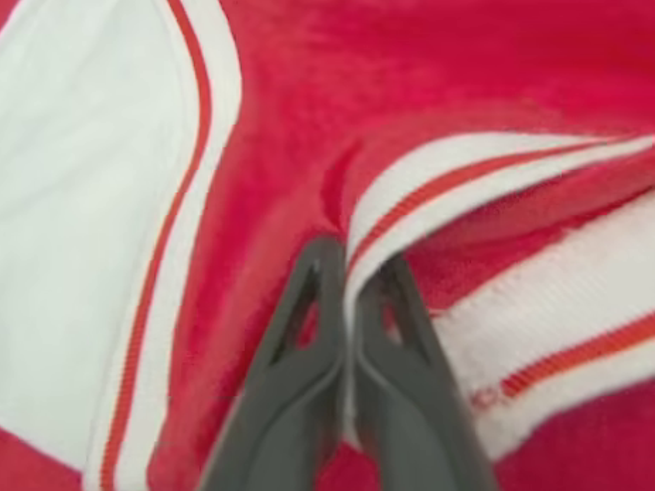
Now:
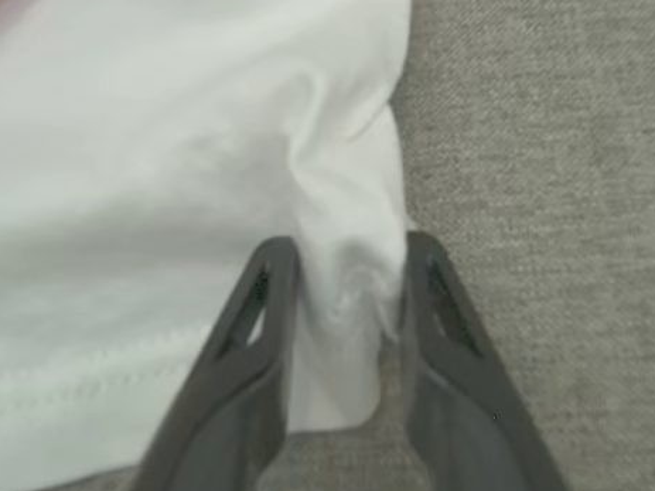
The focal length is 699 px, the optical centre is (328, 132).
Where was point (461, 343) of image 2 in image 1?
on the gripper
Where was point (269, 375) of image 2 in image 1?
on the gripper
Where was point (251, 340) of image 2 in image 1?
on the gripper
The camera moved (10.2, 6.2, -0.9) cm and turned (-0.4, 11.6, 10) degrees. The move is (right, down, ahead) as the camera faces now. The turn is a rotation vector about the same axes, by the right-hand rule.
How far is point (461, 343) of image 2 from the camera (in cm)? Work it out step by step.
In image 1: it moves with the camera, so can't triangulate
Depth ≈ 7.6 cm
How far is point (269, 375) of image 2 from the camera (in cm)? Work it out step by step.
In image 1: it moves with the camera, so can't triangulate
Depth ≈ 7.2 cm
